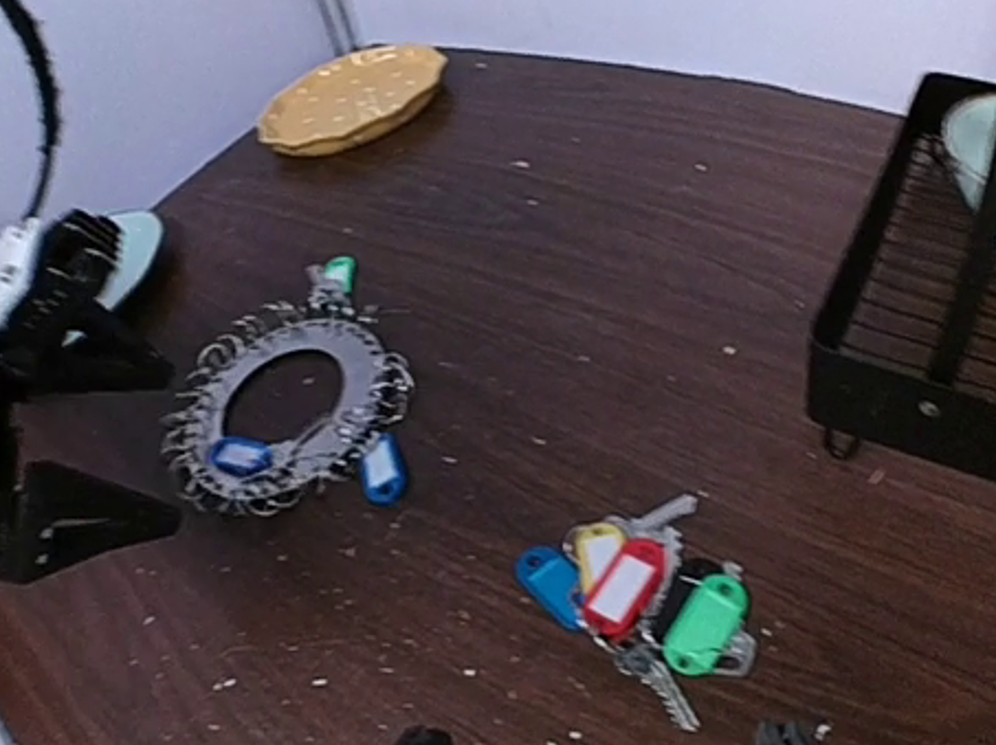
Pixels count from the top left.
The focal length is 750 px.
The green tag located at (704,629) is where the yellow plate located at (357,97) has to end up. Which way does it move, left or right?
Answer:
Right.
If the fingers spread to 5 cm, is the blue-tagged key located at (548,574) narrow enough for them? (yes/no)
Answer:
Yes.
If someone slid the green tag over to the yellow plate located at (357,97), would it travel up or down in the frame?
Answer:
Up.
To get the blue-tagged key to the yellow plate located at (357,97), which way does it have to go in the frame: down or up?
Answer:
Up.
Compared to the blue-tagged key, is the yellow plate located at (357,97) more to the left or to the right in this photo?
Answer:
Left.
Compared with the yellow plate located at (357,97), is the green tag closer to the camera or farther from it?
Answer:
Closer.
